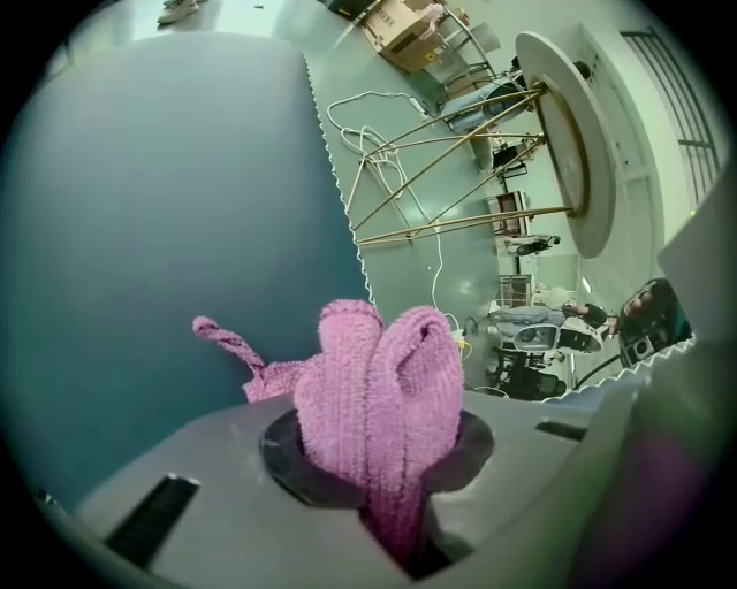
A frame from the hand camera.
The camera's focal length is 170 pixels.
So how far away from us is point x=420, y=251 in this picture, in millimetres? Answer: 921
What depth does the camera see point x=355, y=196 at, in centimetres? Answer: 64.2
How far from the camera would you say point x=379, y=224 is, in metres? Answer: 0.725
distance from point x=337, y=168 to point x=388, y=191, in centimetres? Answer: 27.0
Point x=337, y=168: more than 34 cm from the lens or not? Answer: Yes
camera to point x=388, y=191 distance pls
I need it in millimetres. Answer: 754
